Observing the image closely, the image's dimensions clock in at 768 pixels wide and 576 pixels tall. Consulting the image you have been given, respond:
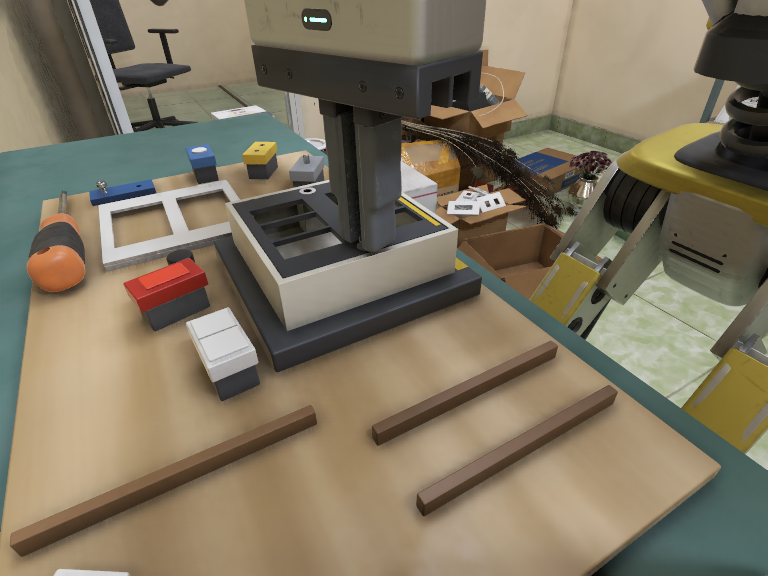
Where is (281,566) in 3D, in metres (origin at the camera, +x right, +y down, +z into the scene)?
(-0.040, 0.109, 0.177)

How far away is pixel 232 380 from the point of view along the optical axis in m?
0.24

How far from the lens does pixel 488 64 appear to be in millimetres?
2797

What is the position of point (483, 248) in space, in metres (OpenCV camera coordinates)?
(0.378, -0.150, 1.717)

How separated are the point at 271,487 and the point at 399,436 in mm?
64

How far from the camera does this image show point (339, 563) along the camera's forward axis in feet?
0.58

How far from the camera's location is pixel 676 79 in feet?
8.16

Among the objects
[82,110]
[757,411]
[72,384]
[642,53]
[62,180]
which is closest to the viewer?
[72,384]

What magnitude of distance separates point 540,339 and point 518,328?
15mm

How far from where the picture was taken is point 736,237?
0.49 metres

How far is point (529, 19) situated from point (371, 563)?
3.27 m

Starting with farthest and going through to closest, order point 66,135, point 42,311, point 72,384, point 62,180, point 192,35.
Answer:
point 192,35 > point 66,135 > point 62,180 > point 42,311 > point 72,384

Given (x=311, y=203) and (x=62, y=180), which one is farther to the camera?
(x=62, y=180)

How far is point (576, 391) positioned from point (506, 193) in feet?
5.74

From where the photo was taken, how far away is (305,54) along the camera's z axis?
0.687 feet

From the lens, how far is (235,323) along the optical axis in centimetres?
25.0

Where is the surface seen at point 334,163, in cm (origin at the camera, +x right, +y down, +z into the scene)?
(-2.7, -6.9, 25.0)

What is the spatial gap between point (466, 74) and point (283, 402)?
18.5 centimetres

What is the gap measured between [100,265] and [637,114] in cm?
312.8

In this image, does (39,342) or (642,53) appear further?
(642,53)

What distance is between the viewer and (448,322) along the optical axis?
0.29 meters

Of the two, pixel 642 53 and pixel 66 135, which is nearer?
pixel 66 135

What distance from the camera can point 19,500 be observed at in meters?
0.20
